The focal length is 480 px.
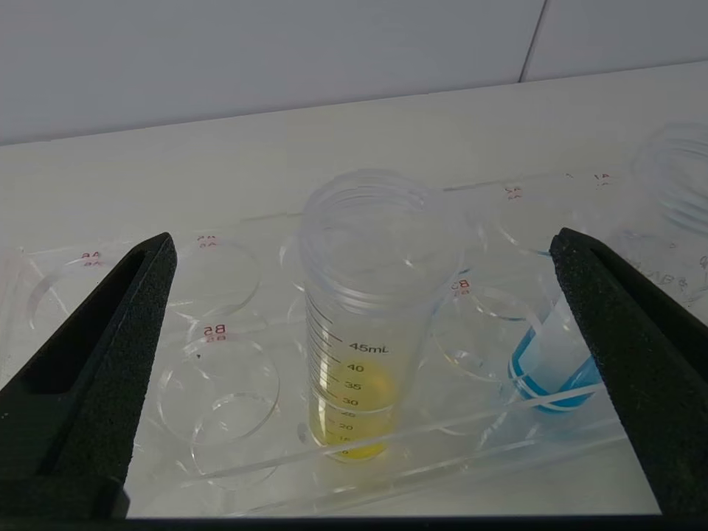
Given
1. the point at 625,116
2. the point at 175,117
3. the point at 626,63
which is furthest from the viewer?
the point at 626,63

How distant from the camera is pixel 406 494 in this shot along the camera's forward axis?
0.177 meters

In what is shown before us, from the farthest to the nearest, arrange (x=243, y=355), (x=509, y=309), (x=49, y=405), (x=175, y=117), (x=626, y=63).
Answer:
(x=626, y=63), (x=175, y=117), (x=509, y=309), (x=243, y=355), (x=49, y=405)

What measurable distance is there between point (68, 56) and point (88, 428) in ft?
0.921

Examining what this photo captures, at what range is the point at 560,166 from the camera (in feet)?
1.009

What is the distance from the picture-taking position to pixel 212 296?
22.9 centimetres

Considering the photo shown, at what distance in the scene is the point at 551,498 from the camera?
18.0 centimetres

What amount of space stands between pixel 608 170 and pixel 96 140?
1.087 feet

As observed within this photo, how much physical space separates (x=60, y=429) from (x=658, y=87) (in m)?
0.449

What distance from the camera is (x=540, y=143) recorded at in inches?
12.71

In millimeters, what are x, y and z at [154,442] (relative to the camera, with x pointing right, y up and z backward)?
(-77, -68, -179)

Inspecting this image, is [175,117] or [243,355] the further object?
[175,117]

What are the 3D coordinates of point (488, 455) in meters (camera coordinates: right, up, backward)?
(0.052, -0.074, -0.187)

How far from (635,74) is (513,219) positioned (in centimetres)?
22.0

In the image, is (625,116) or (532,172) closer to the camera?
(532,172)

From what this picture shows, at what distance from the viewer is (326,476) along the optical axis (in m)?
0.177

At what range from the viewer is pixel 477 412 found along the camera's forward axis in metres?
0.191

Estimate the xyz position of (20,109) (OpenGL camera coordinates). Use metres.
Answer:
(-0.210, 0.098, -0.285)

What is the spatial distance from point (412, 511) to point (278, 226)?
15.5cm

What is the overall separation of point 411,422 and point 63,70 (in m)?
0.281

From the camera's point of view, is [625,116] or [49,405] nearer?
[49,405]

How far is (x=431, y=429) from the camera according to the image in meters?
0.184

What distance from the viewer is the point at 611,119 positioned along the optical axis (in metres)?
0.345
